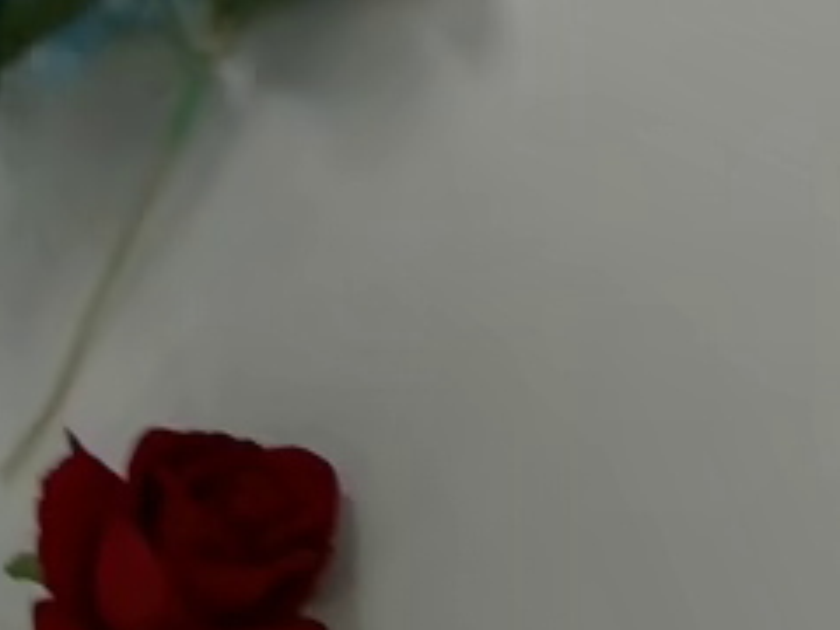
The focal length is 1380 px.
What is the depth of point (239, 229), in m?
0.498
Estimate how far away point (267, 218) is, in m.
0.492
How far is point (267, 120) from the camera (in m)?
0.510
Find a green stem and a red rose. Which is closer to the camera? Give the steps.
Green stem: at (201, 68), depth ≈ 53.7 cm
Red rose: at (204, 575), depth ≈ 37.4 cm
Compare the depths: 37.4 < 53.7
Answer: red rose
